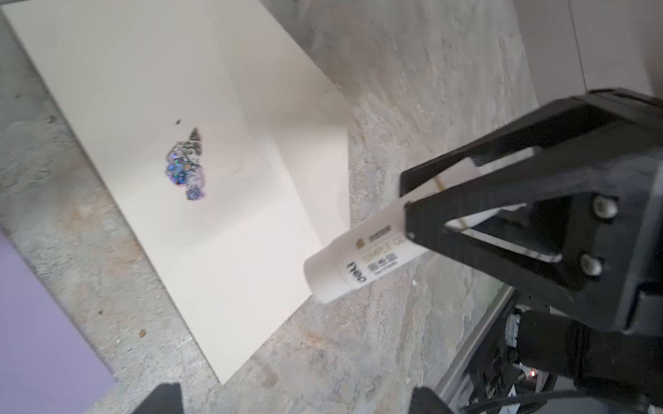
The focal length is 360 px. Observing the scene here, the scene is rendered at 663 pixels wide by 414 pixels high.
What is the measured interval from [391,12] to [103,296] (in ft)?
1.086

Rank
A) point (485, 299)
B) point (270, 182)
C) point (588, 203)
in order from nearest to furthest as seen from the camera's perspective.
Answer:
point (588, 203) → point (270, 182) → point (485, 299)

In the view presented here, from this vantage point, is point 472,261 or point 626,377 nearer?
point 472,261

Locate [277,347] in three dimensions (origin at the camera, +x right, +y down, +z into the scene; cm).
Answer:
(-3.9, 9.1, 25.2)

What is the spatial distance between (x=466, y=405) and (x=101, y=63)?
43.6cm

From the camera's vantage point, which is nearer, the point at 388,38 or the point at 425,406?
the point at 425,406

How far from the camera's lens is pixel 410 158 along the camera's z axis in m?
0.365

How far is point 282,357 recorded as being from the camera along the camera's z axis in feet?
0.838

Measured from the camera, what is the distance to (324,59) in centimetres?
29.3

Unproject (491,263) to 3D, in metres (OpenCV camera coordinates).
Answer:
(0.061, 0.020, 0.149)

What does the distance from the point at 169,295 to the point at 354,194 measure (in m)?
0.165

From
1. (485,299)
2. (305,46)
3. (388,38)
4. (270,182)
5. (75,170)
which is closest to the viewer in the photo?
(75,170)

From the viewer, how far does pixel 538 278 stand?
5.71 inches

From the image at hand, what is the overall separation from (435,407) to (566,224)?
0.324 ft

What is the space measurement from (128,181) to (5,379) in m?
0.099

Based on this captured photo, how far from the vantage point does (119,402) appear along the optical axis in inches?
7.26

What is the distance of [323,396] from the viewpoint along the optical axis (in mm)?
280

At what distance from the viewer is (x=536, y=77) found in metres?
0.632

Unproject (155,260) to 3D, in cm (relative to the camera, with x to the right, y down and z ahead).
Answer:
(-9.9, 2.8, 19.5)

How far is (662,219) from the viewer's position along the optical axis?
127mm

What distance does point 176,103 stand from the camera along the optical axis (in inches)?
8.19

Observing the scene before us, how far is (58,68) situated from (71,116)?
0.077 ft

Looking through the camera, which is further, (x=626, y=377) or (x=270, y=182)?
(x=626, y=377)
